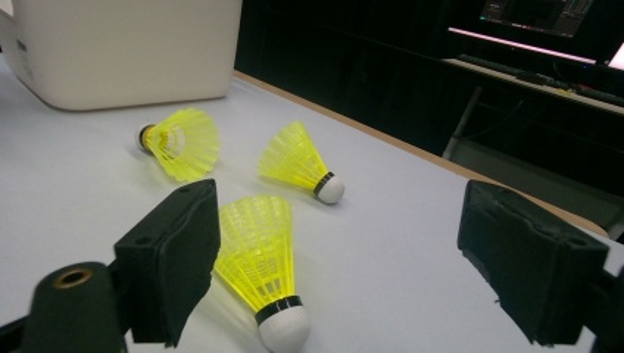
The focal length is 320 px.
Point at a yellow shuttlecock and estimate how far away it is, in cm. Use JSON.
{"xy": [253, 268], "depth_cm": 17.7}
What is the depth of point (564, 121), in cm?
137.7
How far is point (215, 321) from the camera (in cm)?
18.0
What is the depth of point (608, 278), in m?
0.06
